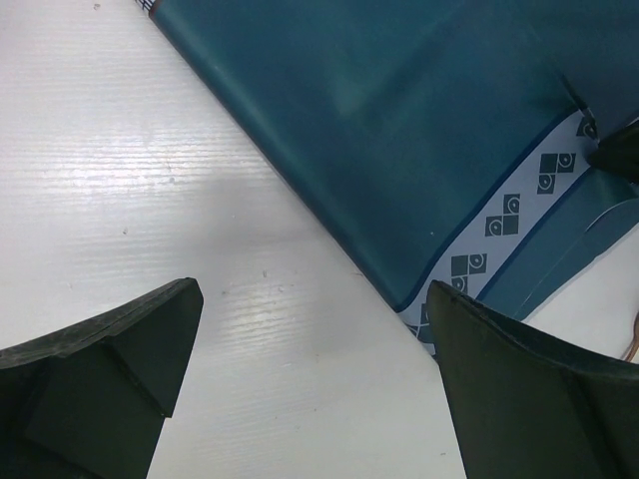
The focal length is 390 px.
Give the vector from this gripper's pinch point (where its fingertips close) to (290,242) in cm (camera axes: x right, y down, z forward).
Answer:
(-1.7, -1.6, 10.7)

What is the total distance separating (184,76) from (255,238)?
0.104m

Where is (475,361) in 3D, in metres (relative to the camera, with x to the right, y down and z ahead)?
(0.040, 0.031, 0.102)

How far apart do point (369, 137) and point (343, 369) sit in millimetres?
163

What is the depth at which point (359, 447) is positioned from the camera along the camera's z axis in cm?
29.2

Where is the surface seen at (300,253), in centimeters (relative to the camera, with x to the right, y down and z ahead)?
(-1.6, 0.7, 25.9)

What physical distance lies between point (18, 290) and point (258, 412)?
16.5 centimetres

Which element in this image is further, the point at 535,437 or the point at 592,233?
the point at 592,233

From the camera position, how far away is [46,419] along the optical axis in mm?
70

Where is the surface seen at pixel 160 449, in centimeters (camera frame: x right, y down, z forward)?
(-10.8, 13.6, 25.5)

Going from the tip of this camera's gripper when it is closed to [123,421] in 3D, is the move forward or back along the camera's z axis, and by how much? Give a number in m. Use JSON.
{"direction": "back", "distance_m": 0.054}

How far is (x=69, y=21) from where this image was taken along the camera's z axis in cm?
20.9

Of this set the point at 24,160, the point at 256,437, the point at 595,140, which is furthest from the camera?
the point at 595,140

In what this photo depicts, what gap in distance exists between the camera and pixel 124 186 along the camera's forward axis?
0.227 m

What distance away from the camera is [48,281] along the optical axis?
22.5 cm

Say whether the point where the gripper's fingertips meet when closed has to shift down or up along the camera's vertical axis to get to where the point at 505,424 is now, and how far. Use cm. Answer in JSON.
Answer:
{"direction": "down", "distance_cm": 2.3}

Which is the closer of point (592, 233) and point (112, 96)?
point (112, 96)

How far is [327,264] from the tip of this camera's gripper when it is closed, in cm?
11.5

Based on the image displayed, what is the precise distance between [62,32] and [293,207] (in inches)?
6.23

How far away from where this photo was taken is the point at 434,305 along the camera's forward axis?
14.0 centimetres

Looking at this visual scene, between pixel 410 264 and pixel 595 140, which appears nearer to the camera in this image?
pixel 410 264

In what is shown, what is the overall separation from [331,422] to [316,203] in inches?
6.29

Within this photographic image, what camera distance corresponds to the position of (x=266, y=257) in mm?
254

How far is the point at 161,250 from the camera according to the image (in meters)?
0.238

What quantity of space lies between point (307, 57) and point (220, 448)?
262 millimetres

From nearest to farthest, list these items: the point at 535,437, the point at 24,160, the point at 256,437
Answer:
the point at 535,437, the point at 24,160, the point at 256,437

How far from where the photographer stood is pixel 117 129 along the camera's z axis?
22.2 centimetres
